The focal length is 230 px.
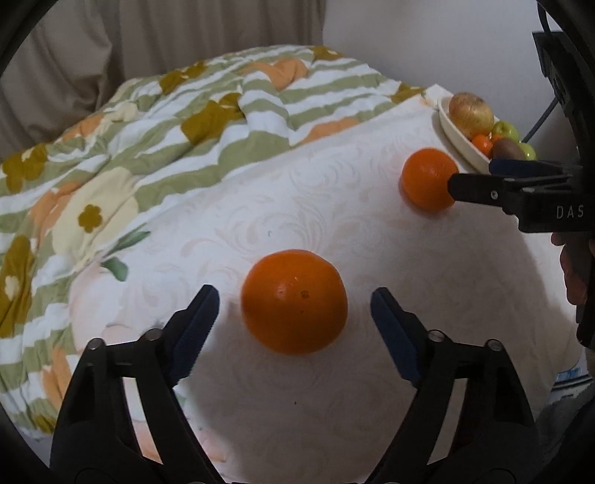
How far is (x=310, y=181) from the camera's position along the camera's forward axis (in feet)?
0.647

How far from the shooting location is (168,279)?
0.490 feet

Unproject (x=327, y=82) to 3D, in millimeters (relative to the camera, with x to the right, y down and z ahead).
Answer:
(107, -499, 666)

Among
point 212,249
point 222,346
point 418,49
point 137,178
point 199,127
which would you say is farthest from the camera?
point 418,49

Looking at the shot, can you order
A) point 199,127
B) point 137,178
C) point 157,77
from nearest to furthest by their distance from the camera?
point 137,178
point 199,127
point 157,77

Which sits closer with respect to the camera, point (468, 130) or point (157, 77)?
point (468, 130)

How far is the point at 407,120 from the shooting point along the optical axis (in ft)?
0.868

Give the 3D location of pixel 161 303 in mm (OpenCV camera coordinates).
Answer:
(-98, 55, 140)

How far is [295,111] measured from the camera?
0.579m

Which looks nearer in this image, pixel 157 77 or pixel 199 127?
pixel 199 127

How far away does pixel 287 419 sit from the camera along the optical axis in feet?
0.348

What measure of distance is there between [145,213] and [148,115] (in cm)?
42.8

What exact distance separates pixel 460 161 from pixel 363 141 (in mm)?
137

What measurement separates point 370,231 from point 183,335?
149 millimetres

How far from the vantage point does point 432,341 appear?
63mm

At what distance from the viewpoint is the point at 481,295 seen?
5.69 inches

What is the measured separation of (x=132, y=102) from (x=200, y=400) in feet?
2.980

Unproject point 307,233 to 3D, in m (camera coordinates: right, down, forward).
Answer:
(0.008, 0.004, 0.172)

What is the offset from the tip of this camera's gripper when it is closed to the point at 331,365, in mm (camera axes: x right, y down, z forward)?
(22, 52, -5)

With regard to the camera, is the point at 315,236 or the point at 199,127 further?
the point at 199,127

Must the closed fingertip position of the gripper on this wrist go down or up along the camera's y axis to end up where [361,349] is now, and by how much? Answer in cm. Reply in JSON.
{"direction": "down", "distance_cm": 4.4}

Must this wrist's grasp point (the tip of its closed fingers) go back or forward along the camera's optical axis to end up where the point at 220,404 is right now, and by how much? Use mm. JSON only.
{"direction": "back", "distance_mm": 22}

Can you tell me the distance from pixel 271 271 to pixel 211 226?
0.087 metres

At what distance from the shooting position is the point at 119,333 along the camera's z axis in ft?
0.405

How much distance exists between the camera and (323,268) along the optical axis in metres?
0.115

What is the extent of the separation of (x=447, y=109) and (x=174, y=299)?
15.43 inches

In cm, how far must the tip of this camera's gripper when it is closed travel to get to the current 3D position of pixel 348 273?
4.6
